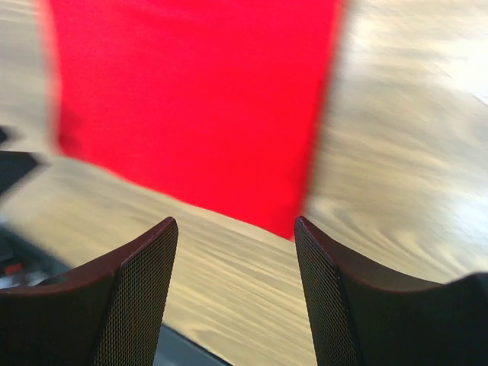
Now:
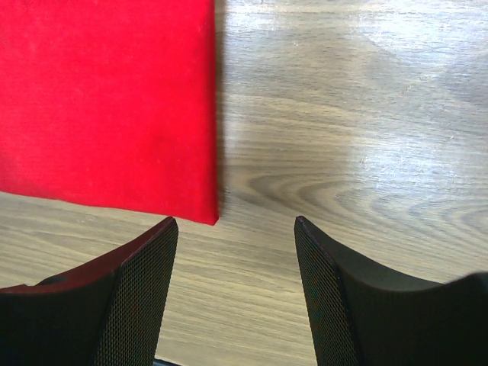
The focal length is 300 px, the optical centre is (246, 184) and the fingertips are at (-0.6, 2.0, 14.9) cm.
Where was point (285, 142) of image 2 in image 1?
[374, 180]
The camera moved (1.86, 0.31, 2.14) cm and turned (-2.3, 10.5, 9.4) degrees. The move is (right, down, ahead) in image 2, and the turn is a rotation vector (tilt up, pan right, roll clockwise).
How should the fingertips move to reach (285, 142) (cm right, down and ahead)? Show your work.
In image 1: (374, 180)
Lens distortion: small
Corrected for the turn = (374, 180) rotated by (2.3, -10.5, -9.4) degrees = (310, 153)
Shift in x = 310 - 285 = 25 px
Pixels from centre = 310 - 246 = 64 px
Depth = (focal length · move right - pixels from centre · move ahead) / shift = (300 · 1.86 - 64 · 2.14) / 25 = (558 - 136.96) / 25 = 421.04 / 25 = 16.8 cm
Right of the camera = (x - centre x) · depth / focal length = (285 - 246) · 16.8 / 300 = 2.2 cm
Down from the camera = (y - centre y) · depth / focal length = (142 - 184) · 16.8 / 300 = -2.4 cm
From the fingertips = (right, down, depth) - fingertips = (2.2, -2.4, 16.8) - (-0.6, 2.0, 14.9) = (2.8, -4.4, 1.9) cm
Between the fingers? no
